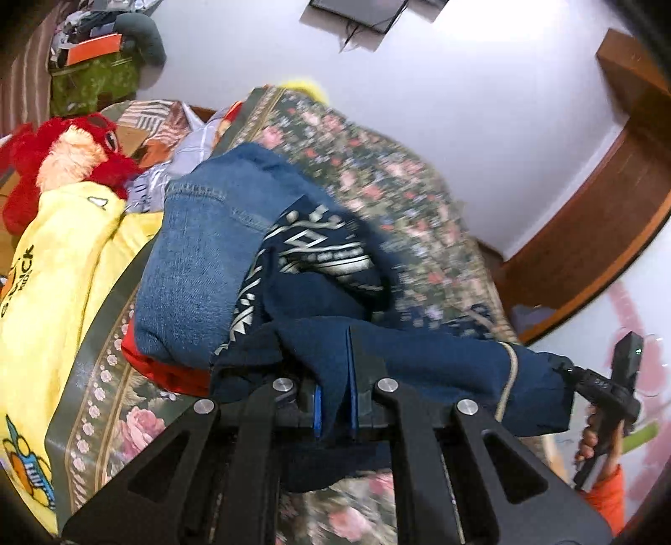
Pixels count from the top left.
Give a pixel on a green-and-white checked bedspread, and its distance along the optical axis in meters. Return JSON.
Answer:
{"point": null, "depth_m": null}
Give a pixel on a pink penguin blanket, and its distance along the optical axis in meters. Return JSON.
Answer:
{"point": null, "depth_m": null}
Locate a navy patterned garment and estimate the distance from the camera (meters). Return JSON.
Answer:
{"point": [419, 356], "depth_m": 0.12}
